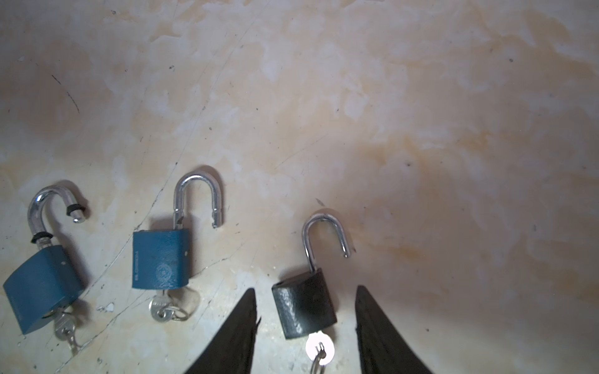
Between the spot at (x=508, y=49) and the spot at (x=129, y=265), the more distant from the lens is the spot at (x=129, y=265).
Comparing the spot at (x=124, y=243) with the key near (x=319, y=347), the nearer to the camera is the key near (x=319, y=347).
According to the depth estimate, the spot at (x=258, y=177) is 14.2 cm from the camera.
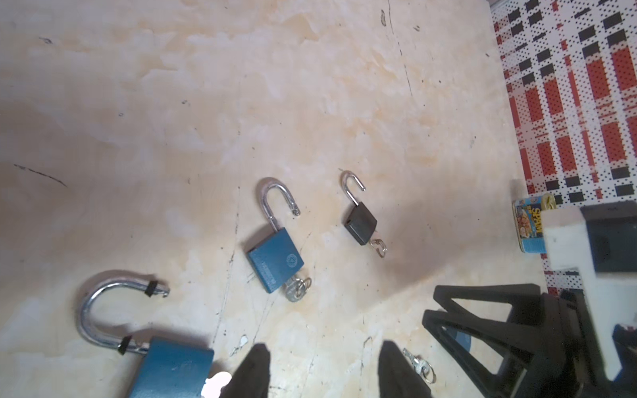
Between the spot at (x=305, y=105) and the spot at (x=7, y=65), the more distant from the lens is the spot at (x=305, y=105).
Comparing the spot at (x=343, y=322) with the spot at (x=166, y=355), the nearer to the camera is the spot at (x=166, y=355).
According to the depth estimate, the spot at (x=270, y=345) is 21.0 cm from the camera.
